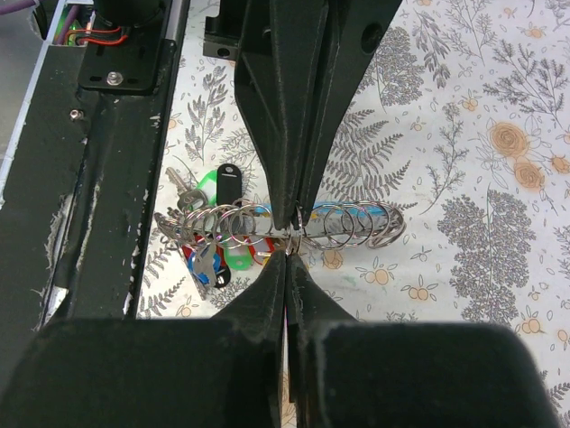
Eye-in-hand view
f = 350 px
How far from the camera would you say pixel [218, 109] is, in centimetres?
34.0 centimetres
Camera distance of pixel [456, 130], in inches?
13.6 inches
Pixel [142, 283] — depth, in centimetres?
28.1 centimetres
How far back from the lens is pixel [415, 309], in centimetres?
28.5 centimetres
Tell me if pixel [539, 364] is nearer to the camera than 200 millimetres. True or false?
false
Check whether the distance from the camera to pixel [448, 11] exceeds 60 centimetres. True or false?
false
